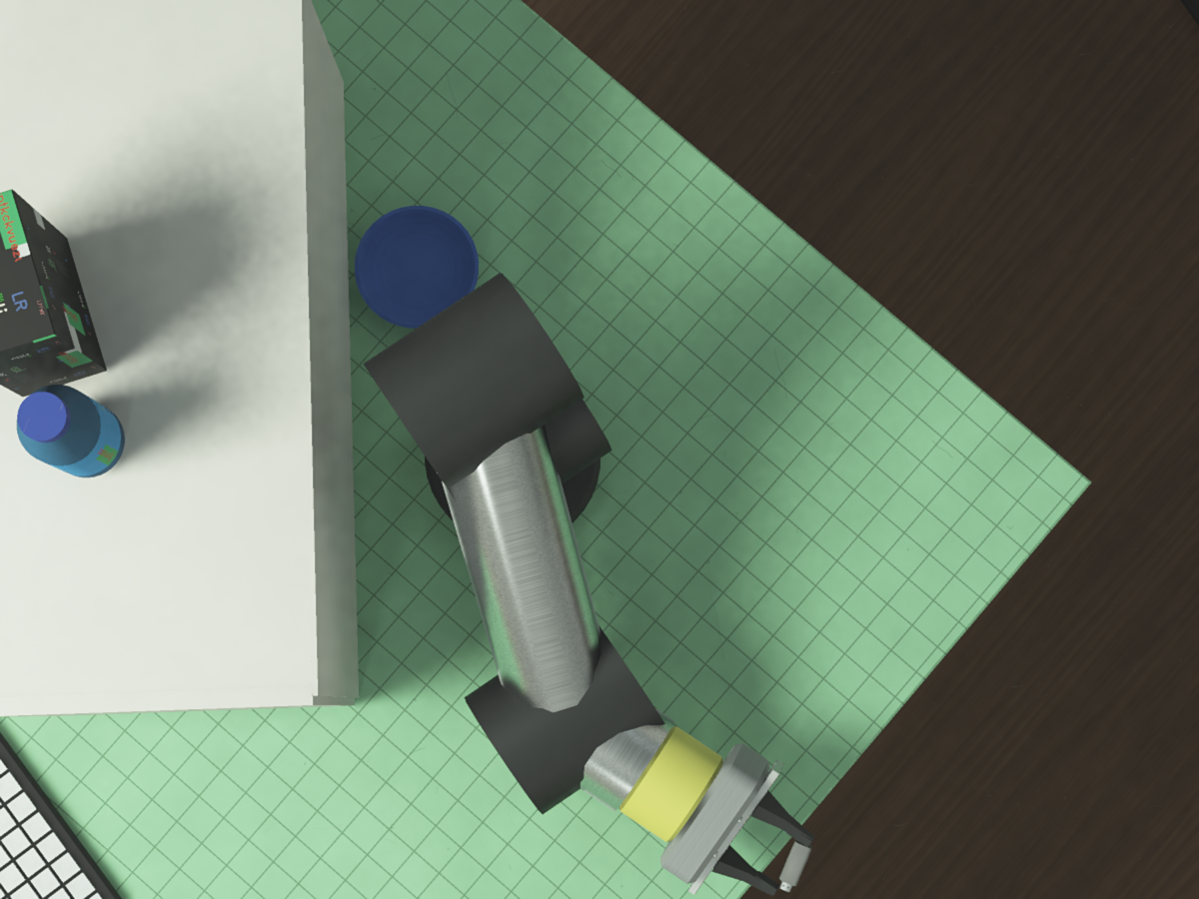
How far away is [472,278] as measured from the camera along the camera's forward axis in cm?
196.4

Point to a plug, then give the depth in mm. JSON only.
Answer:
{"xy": [794, 865], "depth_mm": 1844}

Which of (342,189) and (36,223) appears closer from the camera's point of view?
(36,223)

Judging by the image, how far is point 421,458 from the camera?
77.42 inches

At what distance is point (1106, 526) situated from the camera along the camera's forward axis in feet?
9.434

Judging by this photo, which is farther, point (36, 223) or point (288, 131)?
point (288, 131)

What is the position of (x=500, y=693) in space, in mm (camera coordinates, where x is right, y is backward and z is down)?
(-72, -1828, 177)

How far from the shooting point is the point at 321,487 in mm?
1723

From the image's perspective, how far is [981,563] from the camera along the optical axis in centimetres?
195.9

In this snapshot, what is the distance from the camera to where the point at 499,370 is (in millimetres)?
1661

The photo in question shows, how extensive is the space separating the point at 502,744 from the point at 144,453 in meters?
0.339

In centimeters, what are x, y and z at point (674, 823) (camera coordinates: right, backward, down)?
(5.4, -182.1, 27.0)

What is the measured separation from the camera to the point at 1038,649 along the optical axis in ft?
9.386

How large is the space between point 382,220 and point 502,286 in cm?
30.9

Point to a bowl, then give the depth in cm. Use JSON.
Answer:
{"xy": [415, 265], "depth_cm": 197.8}

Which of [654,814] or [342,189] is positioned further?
[342,189]

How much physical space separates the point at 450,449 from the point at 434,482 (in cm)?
26.3

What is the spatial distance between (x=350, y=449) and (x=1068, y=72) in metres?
1.305

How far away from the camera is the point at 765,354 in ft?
6.481
